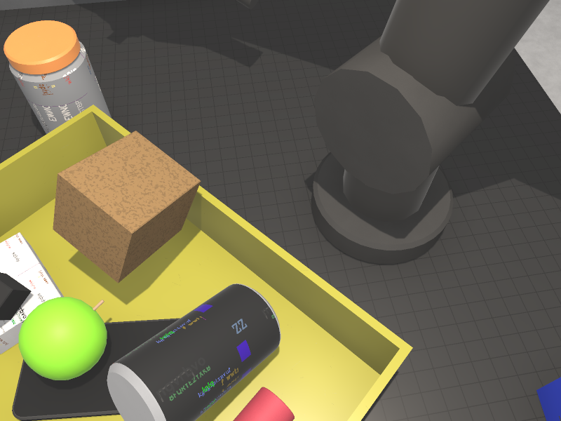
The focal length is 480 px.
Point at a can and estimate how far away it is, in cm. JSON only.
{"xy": [195, 358], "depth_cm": 32.7}
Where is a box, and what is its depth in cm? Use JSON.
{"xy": [123, 203], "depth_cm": 35.2}
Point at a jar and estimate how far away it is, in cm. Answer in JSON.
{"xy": [53, 72], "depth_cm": 45.2}
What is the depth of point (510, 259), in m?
0.477
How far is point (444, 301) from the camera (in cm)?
45.0
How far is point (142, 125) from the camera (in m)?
0.571
